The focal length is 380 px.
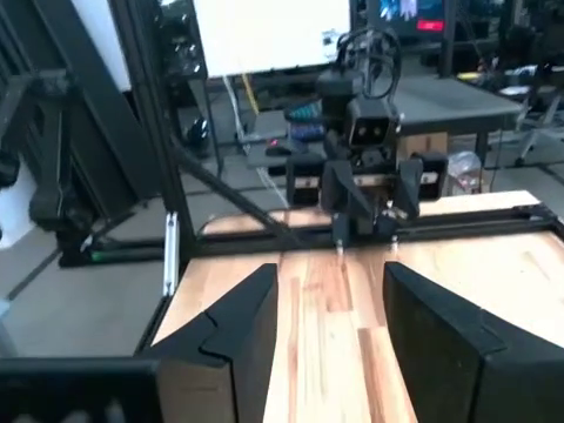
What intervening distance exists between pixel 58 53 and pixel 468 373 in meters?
3.178

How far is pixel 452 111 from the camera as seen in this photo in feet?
3.495

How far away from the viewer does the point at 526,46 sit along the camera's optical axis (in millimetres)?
2505

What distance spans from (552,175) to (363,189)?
121.77 inches

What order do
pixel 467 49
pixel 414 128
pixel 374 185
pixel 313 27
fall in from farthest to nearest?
pixel 467 49
pixel 313 27
pixel 414 128
pixel 374 185

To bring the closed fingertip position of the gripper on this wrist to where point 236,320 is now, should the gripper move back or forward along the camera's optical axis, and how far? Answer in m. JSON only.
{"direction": "back", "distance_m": 0.039}

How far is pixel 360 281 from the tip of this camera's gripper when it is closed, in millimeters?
577

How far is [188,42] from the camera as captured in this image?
3505 mm

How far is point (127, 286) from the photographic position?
79.9cm

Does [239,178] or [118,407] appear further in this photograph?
[239,178]

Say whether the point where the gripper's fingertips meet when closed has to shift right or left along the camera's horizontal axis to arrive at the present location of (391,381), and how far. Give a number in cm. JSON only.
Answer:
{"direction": "right", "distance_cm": 12.6}

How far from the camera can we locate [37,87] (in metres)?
0.745

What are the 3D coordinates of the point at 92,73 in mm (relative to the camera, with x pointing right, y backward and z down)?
(-1450, -2937, -1058)

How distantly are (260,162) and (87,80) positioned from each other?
2.354 meters

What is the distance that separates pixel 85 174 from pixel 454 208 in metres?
2.553

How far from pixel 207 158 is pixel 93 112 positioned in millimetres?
1304

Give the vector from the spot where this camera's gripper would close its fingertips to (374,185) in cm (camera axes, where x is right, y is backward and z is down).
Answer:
(9.2, -32.6, -4.9)

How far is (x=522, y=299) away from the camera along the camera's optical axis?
1.880 feet

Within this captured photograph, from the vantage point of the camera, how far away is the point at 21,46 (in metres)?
2.333

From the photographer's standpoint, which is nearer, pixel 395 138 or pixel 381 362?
pixel 395 138

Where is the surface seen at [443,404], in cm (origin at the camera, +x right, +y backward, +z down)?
(3.0, -7.0, 3.6)

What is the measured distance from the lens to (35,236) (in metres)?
2.880

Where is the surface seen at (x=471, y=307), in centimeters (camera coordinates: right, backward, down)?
(3.7, -7.3, 1.9)

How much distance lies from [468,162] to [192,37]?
262.9 centimetres

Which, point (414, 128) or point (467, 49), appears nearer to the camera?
point (414, 128)

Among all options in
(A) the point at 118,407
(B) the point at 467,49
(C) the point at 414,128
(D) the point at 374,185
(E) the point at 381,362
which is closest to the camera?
(A) the point at 118,407

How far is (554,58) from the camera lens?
74.85 inches
